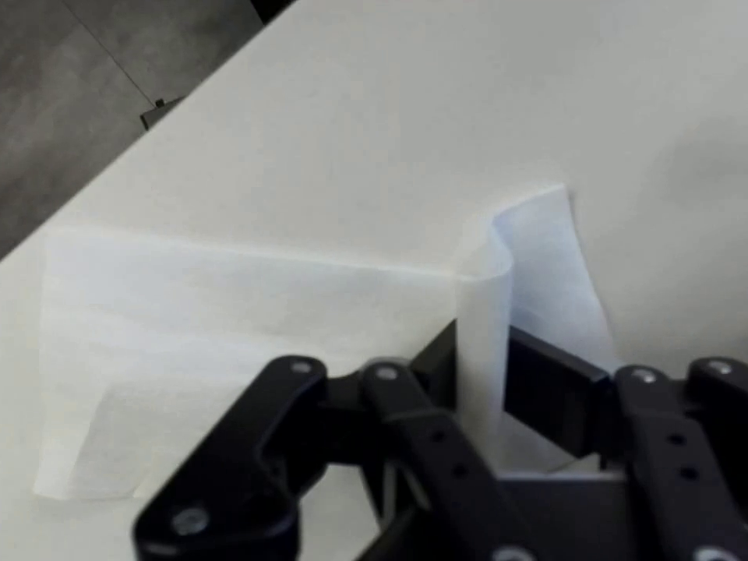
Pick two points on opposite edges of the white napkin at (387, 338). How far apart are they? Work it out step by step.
Real size ≈ 17.6 cm
Opposite edges: (40, 362), (605, 324)
Size in pixels = √((605 − 40)² + (362 − 324)²) = 566 px
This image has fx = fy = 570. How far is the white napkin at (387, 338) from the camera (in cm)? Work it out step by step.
Depth = focal length × real size / size in pixels = 570 × 17.6 / 566 = 17.7 cm
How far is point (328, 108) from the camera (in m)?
0.170
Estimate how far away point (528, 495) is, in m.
0.090
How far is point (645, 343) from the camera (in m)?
0.175
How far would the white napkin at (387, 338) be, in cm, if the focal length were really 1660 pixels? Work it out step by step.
Depth = focal length × real size / size in pixels = 1660 × 17.6 / 566 = 51.6 cm
